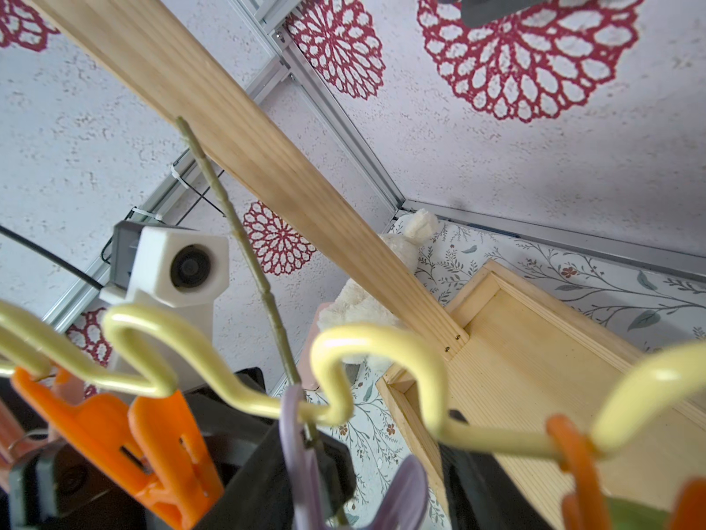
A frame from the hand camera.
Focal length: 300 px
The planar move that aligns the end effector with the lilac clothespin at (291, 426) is 2.3 cm left and 1.2 cm up.
